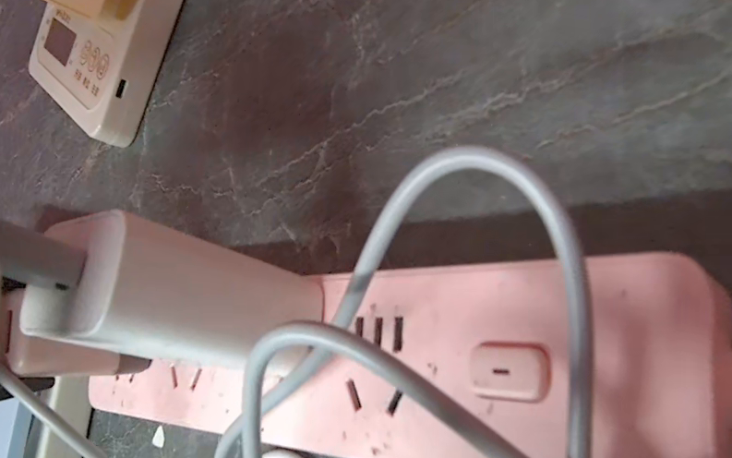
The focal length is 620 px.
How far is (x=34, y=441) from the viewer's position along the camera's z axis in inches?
11.42

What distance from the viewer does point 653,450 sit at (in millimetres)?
107

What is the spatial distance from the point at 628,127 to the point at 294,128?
0.126m

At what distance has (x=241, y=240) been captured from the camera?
0.247 metres

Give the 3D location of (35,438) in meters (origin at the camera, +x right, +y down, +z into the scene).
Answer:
(-0.156, 0.092, 0.290)

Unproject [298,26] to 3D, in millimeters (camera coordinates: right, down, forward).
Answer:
(-26, -74, 247)

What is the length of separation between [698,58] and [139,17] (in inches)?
9.89

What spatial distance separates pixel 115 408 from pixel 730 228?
20.9 cm

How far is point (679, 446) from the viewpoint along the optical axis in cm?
10.5

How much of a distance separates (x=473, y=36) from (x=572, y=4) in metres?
0.031

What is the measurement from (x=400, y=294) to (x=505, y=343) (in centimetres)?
3.1

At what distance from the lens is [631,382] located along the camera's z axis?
0.366ft

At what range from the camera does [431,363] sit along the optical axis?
14.1 centimetres

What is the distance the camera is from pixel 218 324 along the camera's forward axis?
14.9 centimetres

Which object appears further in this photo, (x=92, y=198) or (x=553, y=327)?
(x=92, y=198)

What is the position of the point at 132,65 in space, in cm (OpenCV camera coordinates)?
(-11.5, -7.5, 30.9)

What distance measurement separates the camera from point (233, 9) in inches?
11.11

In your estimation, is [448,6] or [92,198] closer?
[448,6]

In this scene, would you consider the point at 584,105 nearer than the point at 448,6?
Yes

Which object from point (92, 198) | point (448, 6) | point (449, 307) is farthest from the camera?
point (92, 198)

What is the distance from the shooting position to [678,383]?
10.6cm

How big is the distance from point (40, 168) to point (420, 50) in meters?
0.313

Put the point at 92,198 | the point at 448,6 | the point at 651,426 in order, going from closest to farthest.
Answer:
the point at 651,426, the point at 448,6, the point at 92,198
